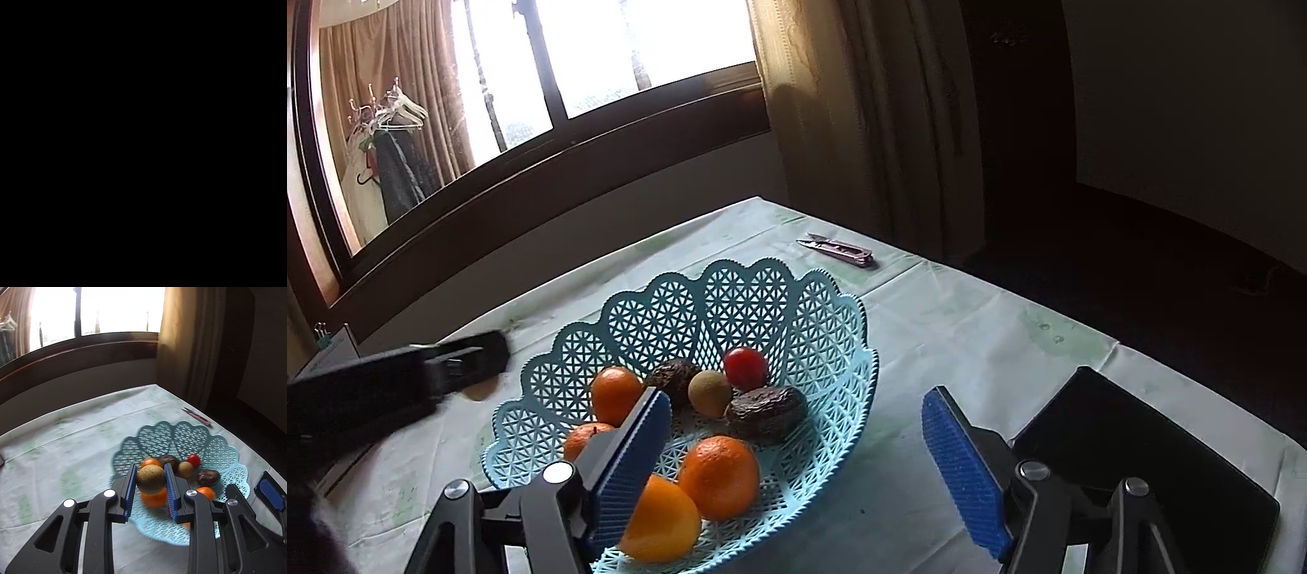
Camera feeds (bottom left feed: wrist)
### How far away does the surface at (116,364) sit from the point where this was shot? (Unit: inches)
26.2 inches.

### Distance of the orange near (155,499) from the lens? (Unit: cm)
16.8 centimeters.

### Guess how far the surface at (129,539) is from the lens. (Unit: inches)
5.8 inches.

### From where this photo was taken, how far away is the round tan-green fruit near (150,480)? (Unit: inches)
4.1 inches.

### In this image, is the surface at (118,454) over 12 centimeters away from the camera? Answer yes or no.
Yes.

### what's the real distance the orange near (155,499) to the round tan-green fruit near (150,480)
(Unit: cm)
8.3 centimeters.

